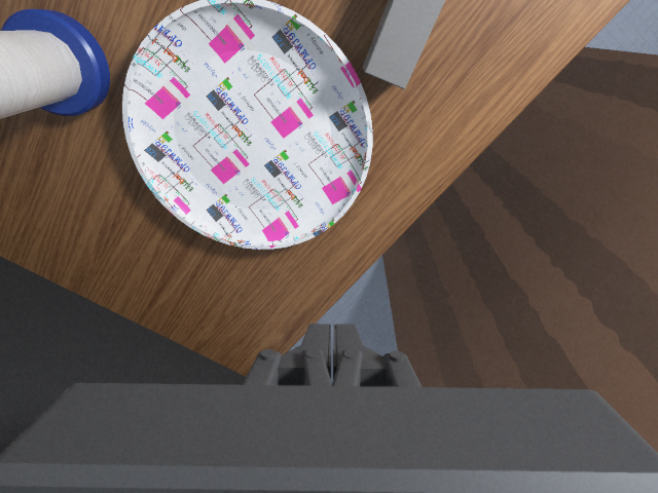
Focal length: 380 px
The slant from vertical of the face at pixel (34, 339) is 0 deg.
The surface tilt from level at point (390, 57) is 0 deg.
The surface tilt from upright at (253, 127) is 90 deg.
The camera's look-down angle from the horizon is 59 deg.
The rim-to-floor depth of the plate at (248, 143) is 2.0 cm.
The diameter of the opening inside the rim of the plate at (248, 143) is 23.6 cm.
